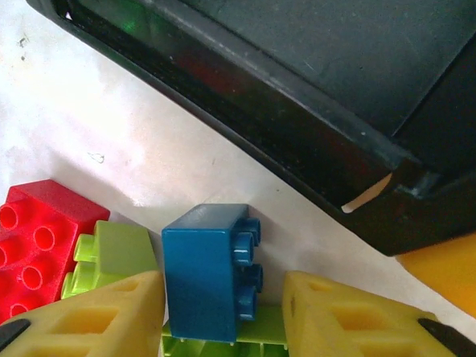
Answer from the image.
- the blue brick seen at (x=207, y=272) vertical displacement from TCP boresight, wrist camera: up 0.010 metres
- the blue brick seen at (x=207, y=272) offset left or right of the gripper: left 0.005 metres
